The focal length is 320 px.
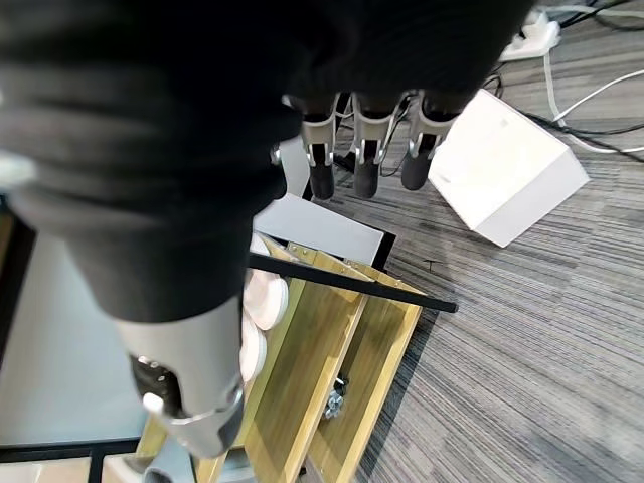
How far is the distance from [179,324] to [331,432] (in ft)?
2.97

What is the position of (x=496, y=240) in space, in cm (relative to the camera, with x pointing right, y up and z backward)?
(40.0, 3.3, -67.1)

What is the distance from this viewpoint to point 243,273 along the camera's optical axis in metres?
0.07

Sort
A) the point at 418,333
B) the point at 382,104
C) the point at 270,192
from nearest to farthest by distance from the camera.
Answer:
the point at 270,192, the point at 382,104, the point at 418,333

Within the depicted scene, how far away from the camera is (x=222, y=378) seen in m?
0.08

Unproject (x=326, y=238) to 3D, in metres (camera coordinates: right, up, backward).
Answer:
(0.051, 0.049, -0.863)

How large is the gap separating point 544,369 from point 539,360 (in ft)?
0.06

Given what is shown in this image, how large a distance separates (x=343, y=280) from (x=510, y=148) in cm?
40.1

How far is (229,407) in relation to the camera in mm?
87

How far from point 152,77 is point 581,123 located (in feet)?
2.78

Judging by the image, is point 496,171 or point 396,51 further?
point 496,171

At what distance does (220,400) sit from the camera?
0.08 m

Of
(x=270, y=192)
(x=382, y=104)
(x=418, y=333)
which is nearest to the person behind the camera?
(x=270, y=192)

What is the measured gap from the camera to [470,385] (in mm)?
685

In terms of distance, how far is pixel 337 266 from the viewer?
696mm

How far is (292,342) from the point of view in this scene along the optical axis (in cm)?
78.0

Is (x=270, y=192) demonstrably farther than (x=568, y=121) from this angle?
No

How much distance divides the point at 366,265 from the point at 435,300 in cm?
23.3

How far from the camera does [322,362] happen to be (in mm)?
671

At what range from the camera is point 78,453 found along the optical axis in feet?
2.14

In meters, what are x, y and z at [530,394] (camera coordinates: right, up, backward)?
(0.419, -0.261, -0.593)

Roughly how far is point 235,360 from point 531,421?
716 millimetres

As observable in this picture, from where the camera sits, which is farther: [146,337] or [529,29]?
[529,29]
